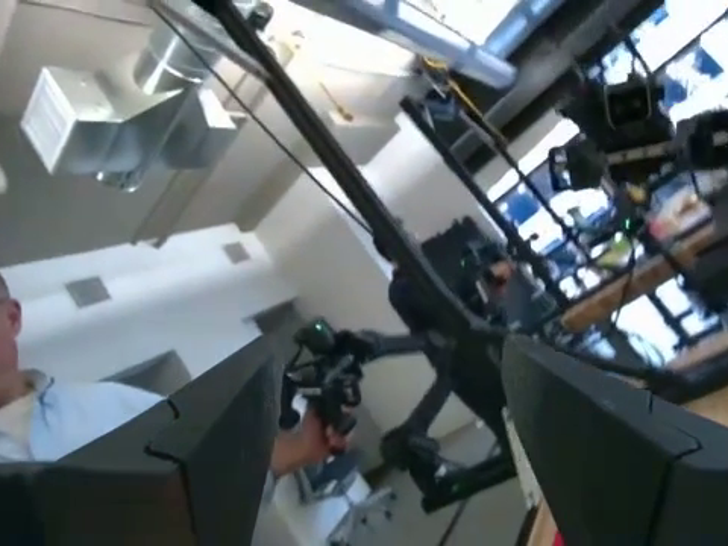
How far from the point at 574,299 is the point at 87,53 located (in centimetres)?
250.7

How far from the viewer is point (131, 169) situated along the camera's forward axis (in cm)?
261.9

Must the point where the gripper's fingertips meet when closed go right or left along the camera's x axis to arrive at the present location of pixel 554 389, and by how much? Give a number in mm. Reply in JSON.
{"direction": "right", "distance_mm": 24}

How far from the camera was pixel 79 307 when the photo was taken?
347.2 centimetres

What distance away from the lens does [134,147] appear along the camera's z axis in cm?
251.5

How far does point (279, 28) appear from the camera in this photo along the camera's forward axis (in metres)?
2.789

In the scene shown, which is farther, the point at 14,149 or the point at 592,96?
the point at 14,149

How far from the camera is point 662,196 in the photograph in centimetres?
60.5

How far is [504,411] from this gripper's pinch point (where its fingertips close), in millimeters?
736

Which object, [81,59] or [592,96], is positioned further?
[81,59]

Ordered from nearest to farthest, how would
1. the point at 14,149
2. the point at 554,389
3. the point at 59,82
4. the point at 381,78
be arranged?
1. the point at 554,389
2. the point at 59,82
3. the point at 14,149
4. the point at 381,78

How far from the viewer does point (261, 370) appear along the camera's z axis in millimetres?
85

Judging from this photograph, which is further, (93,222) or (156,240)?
(156,240)

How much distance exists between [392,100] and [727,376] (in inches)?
156.20

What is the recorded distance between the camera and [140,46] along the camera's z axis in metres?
2.524

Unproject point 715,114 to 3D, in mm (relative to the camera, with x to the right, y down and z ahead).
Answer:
(365, -165, 512)

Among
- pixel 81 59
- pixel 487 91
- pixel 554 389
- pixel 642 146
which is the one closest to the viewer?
pixel 554 389

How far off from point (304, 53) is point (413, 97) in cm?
116.4

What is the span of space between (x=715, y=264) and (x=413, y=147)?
4044mm

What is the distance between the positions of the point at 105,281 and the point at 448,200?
2.880 meters

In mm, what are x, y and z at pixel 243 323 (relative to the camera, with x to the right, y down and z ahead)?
(-1043, 438, 4268)

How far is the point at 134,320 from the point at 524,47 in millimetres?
3963

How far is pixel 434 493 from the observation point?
2.979ft

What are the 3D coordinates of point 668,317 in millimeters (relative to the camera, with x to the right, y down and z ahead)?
(1463, 215, 2379)

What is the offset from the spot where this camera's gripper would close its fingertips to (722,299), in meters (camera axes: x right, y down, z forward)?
(0.443, 0.016, 0.513)

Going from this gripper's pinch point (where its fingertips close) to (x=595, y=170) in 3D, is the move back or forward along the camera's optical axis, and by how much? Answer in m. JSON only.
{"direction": "forward", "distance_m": 0.429}

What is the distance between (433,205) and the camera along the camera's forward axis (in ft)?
14.669
